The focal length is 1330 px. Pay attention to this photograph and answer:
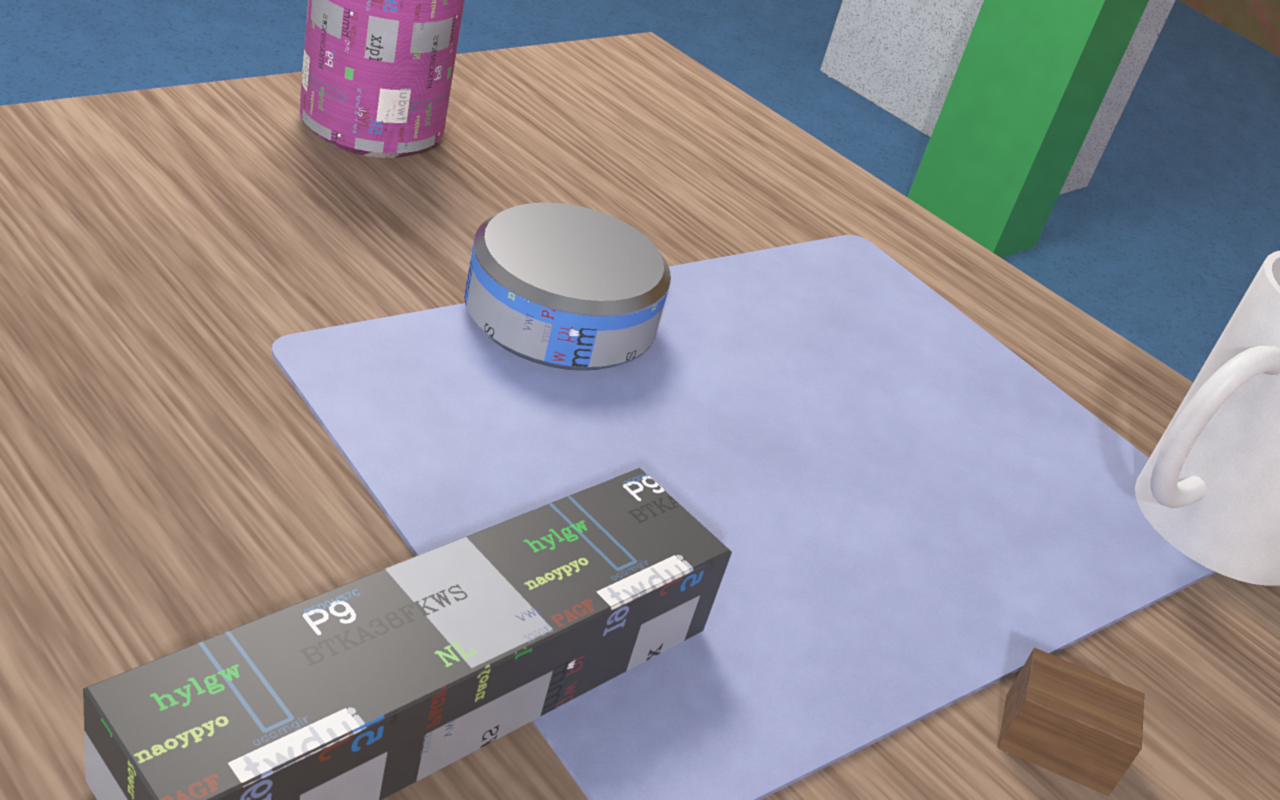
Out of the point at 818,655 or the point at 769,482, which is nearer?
the point at 818,655

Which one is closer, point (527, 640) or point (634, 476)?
point (527, 640)

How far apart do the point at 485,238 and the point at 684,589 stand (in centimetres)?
20.0

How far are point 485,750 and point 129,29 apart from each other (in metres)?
1.98

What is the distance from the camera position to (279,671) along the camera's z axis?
346 mm

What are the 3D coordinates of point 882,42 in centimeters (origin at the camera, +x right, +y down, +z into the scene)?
(45.5, -67.1, 249.8)

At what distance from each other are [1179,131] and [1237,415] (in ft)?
8.37

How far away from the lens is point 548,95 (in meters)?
0.77

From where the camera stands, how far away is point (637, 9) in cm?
267.2

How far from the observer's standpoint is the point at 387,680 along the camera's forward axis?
1.155 feet

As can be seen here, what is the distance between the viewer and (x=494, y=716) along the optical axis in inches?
15.06

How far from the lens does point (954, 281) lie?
698mm

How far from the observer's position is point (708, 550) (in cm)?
42.2

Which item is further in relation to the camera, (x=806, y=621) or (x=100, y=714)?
(x=806, y=621)

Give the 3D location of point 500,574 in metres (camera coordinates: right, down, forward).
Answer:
(-0.041, 0.052, 0.393)

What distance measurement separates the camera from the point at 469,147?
0.69 m

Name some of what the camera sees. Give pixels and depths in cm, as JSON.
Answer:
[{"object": "can", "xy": [566, 286], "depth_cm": 53.6}, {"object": "mug", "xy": [1230, 451], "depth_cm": 52.0}]

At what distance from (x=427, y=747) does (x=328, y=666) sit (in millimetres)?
38
